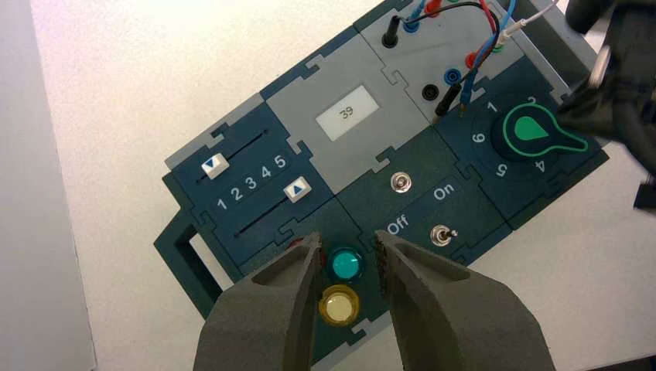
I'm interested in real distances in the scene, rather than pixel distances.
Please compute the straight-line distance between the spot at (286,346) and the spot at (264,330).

0.6cm

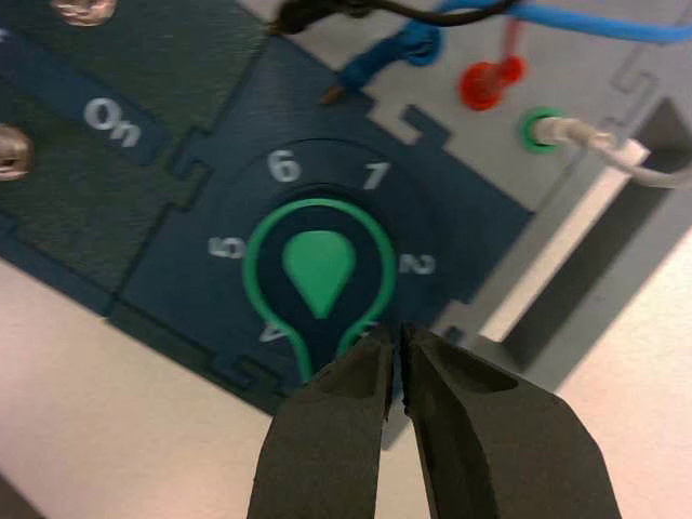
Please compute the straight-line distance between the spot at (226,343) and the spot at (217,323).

0.7cm

